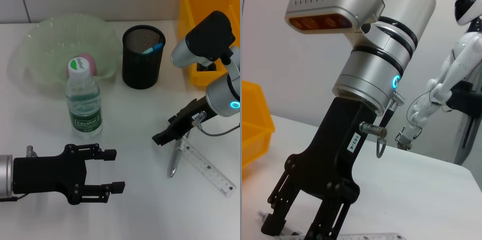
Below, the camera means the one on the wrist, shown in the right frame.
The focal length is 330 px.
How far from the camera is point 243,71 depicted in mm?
805

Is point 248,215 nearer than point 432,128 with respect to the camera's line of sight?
Yes

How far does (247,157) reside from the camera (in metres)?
0.43

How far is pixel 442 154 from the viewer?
257.9cm

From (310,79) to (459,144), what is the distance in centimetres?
144.3

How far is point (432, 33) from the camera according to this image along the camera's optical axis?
2450 mm

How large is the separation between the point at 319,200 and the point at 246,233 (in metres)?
0.12

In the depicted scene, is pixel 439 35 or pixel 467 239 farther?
pixel 439 35

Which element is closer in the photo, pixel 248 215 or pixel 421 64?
pixel 248 215

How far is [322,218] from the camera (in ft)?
0.93

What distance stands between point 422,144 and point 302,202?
2.23 m

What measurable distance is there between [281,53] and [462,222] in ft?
1.82

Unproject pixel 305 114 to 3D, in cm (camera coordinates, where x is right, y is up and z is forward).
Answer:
(-14.1, 1.4, 81.7)

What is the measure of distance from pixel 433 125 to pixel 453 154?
1.623ft

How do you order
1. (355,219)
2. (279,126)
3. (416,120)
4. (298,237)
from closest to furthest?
(298,237), (355,219), (279,126), (416,120)

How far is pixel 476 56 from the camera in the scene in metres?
1.78

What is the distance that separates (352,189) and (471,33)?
1.76 metres

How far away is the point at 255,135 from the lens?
478 millimetres

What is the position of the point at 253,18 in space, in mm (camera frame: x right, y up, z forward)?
(-255, 240, 779)

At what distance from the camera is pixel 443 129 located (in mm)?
2549

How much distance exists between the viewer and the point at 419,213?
0.47 meters

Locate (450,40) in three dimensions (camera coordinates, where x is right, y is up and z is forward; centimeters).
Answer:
(64.5, 58.4, 244.5)

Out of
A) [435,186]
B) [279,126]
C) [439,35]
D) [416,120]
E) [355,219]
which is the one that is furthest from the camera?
[439,35]
